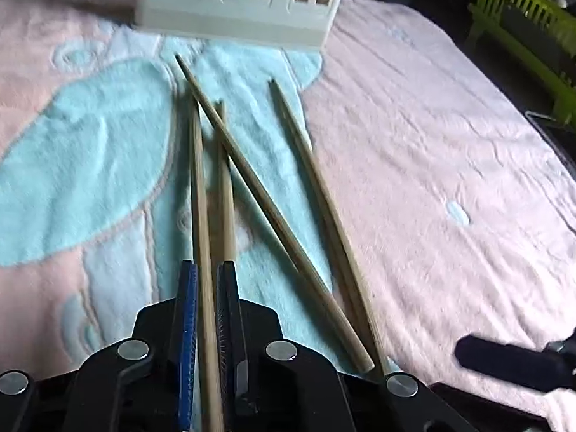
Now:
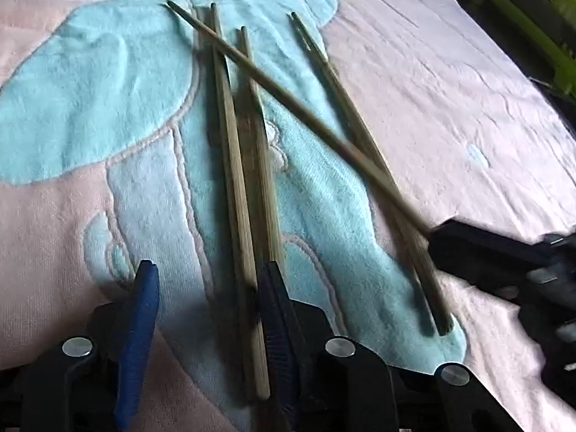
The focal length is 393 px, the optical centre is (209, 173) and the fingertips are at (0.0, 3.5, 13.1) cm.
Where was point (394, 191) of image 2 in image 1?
[354, 265]
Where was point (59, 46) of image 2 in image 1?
[45, 127]
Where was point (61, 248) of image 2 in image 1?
[41, 324]
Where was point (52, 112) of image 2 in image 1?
[36, 197]
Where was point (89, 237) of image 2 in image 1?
[65, 315]
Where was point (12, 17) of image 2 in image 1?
[2, 96]
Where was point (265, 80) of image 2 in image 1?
[236, 157]
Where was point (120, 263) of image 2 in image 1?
[92, 339]
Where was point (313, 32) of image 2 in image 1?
[292, 98]
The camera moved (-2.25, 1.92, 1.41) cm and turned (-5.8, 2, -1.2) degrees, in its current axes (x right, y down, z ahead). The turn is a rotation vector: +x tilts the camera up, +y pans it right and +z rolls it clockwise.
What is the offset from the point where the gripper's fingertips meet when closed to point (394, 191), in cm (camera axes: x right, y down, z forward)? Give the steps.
Same point in image 1: (354, 265)
Lens distortion: too large to triangulate
Estimated depth ≈ 17.1 cm
Right of the camera ≈ 8.7 cm
Down from the camera ≈ 0.8 cm
From the fingertips = (right, down, depth) - fingertips = (8.7, 0.8, 17.1) - (0.0, 3.5, 13.1) = (8.7, -2.7, 4.0) cm
Is that point where the fingertips would close? no
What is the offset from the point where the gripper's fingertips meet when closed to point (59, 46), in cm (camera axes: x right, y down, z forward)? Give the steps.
Same point in image 1: (45, 127)
Lens distortion: too large to triangulate
Estimated depth ≈ 19.8 cm
Right of the camera ≈ -8.3 cm
Down from the camera ≈ -7.1 cm
From the fingertips = (right, down, depth) - fingertips = (-8.3, -7.1, 19.8) - (0.0, 3.5, 13.1) = (-8.3, -10.6, 6.7) cm
Is that point where the fingertips would close? no
